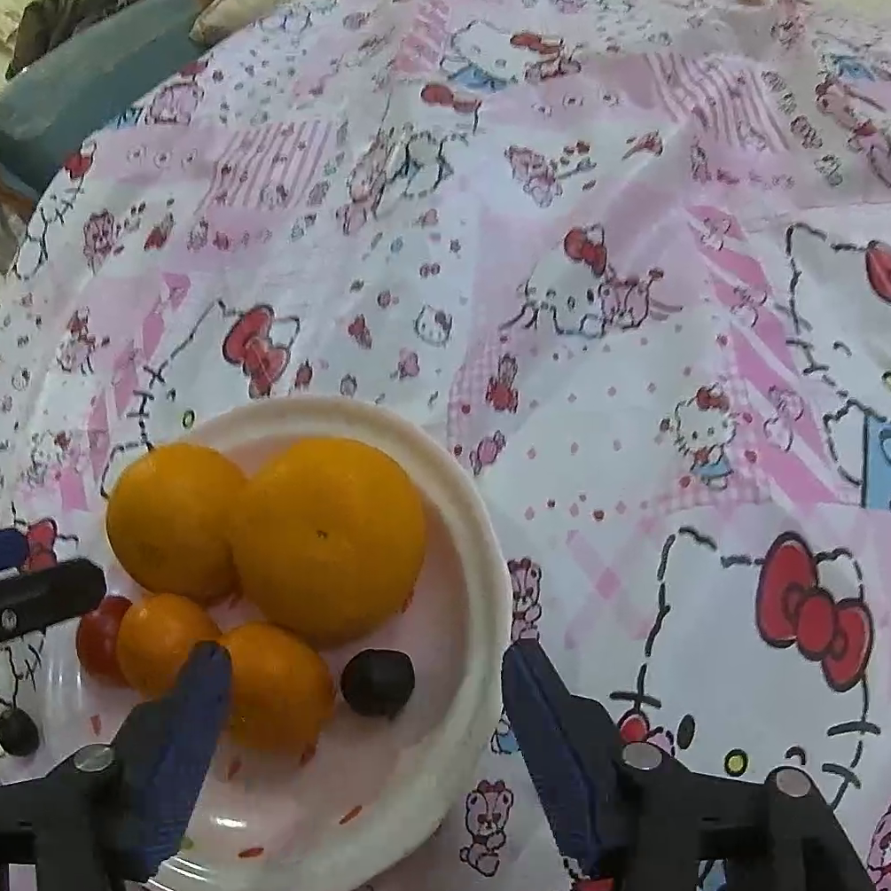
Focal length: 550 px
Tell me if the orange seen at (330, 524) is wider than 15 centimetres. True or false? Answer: false
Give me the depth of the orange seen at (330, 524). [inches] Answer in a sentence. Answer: Seen from the camera, the orange seen at (330, 524) lies at a depth of 6.2 inches.
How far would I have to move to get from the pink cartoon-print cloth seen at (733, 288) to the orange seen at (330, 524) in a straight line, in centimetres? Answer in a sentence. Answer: The distance from the pink cartoon-print cloth seen at (733, 288) to the orange seen at (330, 524) is 18.4 centimetres.
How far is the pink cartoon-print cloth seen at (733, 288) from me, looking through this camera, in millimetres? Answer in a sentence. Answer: The camera sees the pink cartoon-print cloth seen at (733, 288) at a depth of 170 millimetres.
